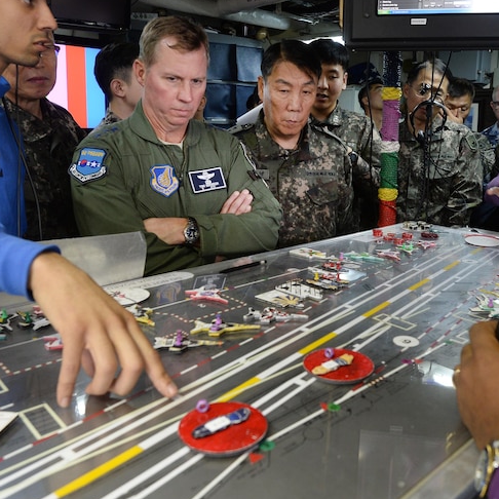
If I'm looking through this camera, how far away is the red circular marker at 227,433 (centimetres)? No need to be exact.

68 cm

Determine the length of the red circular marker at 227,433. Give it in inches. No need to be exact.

4 in

